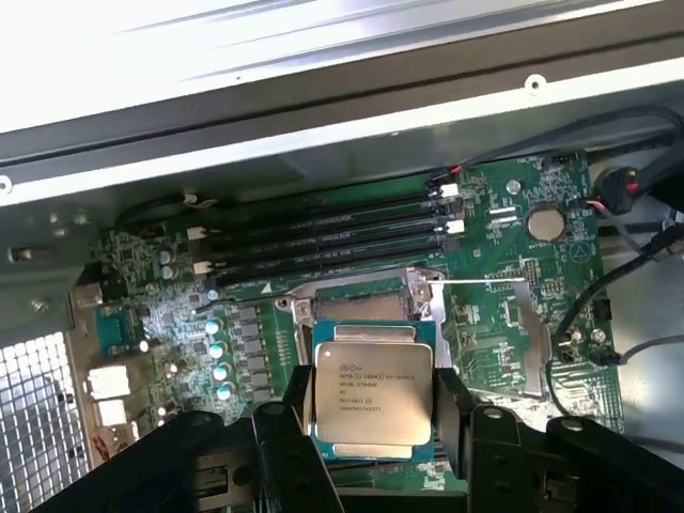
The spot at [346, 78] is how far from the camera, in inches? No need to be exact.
That's 4 in.
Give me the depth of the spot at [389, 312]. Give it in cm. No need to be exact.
Maybe 25 cm.
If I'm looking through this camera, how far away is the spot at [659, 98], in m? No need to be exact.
About 0.15 m.
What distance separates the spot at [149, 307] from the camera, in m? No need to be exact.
0.27 m or so.
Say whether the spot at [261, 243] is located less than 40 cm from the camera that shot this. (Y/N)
Y
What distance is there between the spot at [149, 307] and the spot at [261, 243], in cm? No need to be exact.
Straight line: 9 cm.
